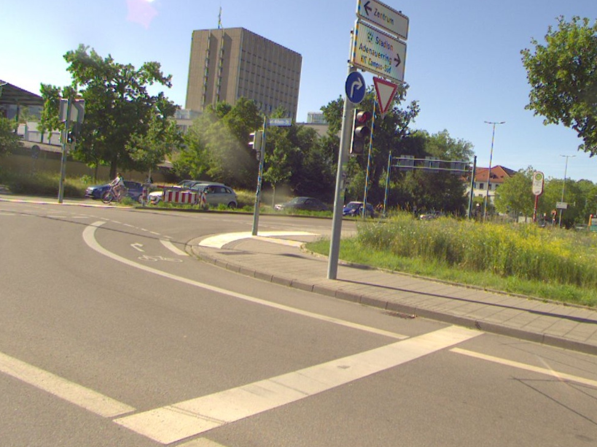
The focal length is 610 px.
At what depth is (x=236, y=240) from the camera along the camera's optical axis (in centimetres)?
1749

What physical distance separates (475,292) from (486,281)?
32.9 inches

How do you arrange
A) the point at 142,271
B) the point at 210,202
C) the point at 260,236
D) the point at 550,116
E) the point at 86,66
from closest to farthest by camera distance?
1. the point at 142,271
2. the point at 260,236
3. the point at 550,116
4. the point at 210,202
5. the point at 86,66

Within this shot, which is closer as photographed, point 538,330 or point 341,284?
point 538,330

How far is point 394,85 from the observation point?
1196cm

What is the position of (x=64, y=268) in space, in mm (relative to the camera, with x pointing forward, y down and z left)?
(10323, 701, 3799)

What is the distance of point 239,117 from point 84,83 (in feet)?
64.9

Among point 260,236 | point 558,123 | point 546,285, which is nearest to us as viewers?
point 546,285

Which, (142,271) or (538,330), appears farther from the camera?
(142,271)

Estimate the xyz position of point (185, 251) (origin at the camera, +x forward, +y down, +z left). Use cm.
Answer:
(1459, 63, 264)

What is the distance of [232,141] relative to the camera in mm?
68262

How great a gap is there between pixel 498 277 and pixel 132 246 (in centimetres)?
836

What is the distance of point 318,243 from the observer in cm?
1678

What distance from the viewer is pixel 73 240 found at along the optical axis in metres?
14.3

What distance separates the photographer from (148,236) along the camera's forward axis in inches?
647

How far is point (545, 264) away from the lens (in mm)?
12726

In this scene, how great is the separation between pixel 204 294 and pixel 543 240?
10488mm

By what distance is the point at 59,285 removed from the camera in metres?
8.72

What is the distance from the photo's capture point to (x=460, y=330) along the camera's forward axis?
8520 mm

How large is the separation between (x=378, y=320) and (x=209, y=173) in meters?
61.9

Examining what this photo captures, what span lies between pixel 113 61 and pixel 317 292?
46.9 m

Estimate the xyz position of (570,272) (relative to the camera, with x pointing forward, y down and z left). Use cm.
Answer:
(1249, 101, -579)

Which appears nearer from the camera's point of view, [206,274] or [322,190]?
[206,274]
